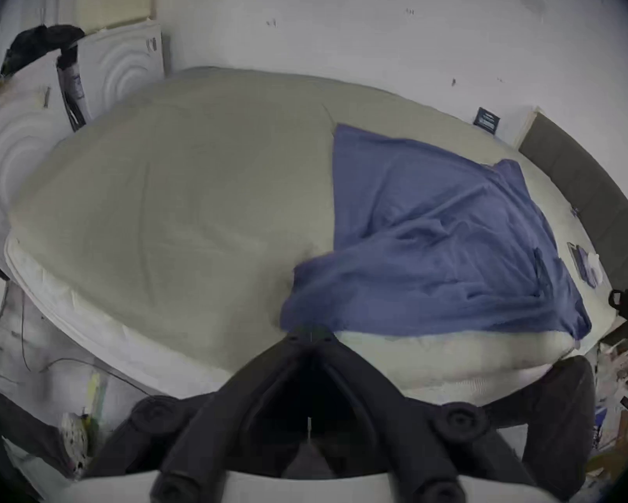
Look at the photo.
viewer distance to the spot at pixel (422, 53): 27.1 inches.
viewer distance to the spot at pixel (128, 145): 12.8 inches.
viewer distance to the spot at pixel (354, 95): 26.3 inches.
